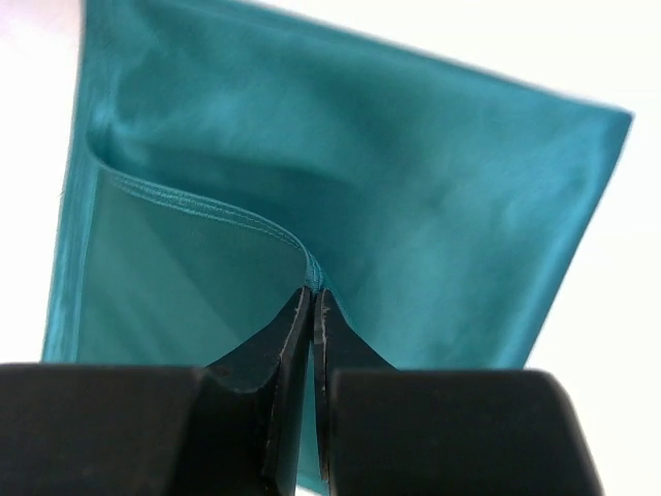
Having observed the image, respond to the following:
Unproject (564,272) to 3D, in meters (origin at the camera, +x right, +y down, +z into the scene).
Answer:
(0.114, 0.009, 0.195)

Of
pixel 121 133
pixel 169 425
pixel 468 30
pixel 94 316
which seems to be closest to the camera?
pixel 169 425

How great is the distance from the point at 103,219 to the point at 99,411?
20.9cm

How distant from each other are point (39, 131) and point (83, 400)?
0.226 meters

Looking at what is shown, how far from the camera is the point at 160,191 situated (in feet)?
0.669

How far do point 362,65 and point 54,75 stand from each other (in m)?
0.149

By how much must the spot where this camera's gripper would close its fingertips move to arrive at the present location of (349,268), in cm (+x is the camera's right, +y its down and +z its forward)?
(1.6, -0.9, 5.6)

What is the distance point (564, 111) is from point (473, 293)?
92 millimetres

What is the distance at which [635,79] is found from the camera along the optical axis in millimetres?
171

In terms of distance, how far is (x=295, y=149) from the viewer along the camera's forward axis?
0.192 m

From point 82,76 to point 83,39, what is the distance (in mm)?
17

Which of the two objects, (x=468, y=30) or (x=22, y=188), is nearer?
(x=468, y=30)

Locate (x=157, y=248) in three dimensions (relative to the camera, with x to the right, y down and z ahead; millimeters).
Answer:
(-92, -3, 213)

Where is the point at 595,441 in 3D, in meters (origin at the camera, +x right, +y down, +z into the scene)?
(0.145, 0.103, 0.219)

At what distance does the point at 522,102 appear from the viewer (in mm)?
178

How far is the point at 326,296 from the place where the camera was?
0.134m

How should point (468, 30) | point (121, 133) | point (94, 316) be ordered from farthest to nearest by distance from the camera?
point (94, 316) → point (121, 133) → point (468, 30)

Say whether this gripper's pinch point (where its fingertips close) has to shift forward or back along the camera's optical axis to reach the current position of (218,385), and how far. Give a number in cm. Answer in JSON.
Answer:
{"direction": "back", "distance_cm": 11.1}

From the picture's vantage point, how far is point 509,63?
17.4 cm

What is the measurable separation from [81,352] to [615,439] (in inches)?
11.98

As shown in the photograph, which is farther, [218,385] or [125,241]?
[125,241]

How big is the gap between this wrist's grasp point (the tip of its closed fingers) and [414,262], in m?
0.072

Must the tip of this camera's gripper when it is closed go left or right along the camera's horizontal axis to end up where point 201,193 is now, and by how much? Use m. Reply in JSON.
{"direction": "left", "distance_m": 0.058}

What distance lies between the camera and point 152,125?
19.6 centimetres

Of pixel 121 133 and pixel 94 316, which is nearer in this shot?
pixel 121 133

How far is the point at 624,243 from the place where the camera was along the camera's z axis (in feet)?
0.623

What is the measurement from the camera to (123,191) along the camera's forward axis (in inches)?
8.11
